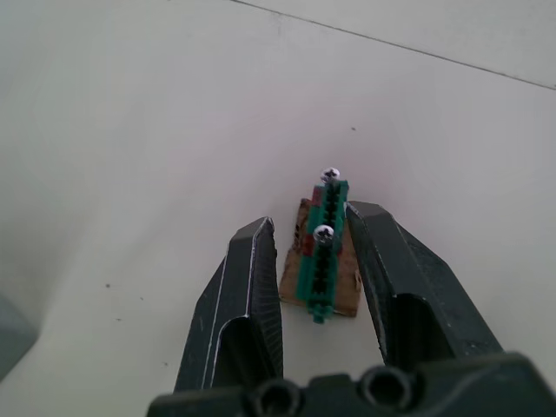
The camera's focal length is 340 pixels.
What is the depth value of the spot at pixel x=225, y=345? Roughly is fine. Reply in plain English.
Roughly 61 millimetres from the viewpoint.
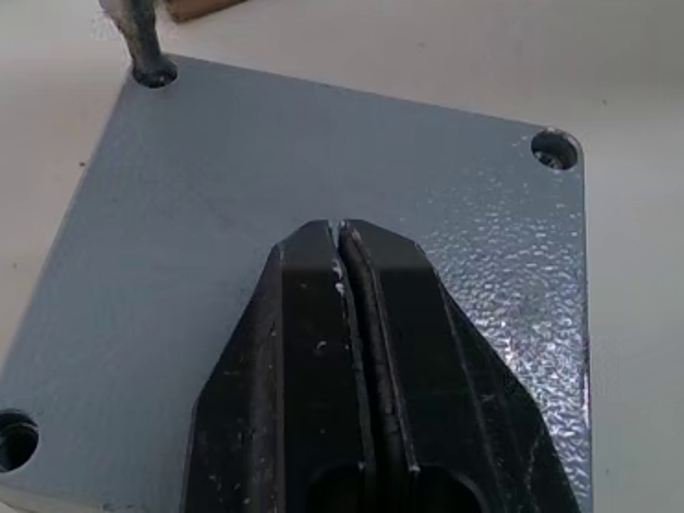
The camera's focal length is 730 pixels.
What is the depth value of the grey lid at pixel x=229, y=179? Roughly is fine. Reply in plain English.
Roughly 110 millimetres from the viewpoint.
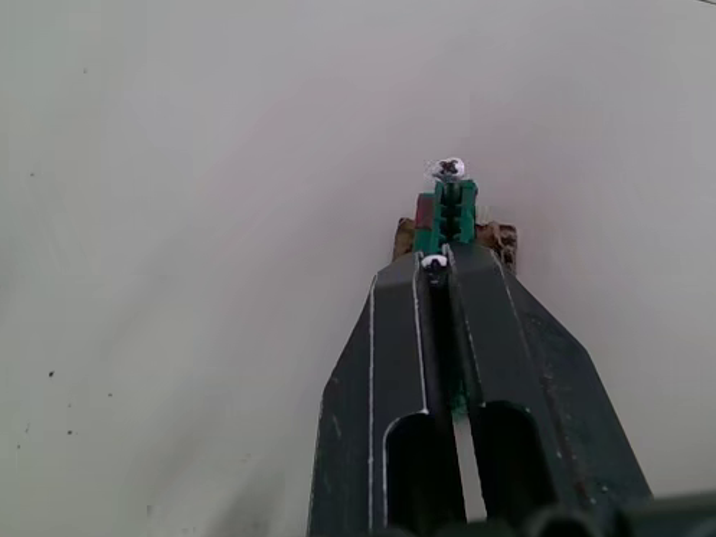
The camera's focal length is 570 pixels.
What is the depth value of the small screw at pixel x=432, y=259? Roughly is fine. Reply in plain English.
Roughly 94 millimetres from the viewpoint.
